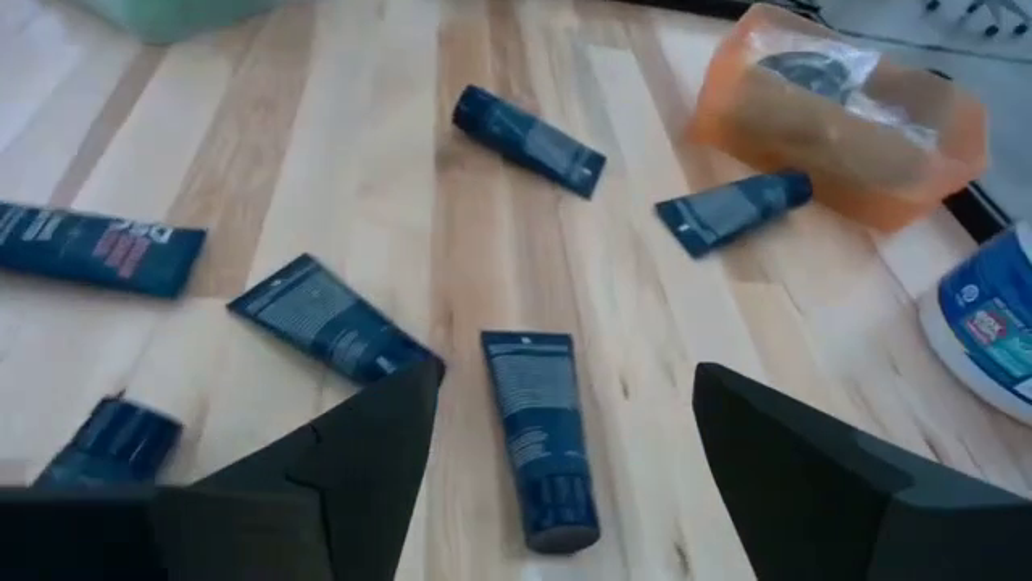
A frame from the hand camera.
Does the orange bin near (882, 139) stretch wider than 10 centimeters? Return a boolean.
true

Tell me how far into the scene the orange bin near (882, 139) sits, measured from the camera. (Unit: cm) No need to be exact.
33 centimeters

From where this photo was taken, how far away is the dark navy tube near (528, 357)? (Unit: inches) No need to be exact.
10 inches

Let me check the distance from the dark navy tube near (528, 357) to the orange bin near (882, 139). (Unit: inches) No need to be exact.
11 inches

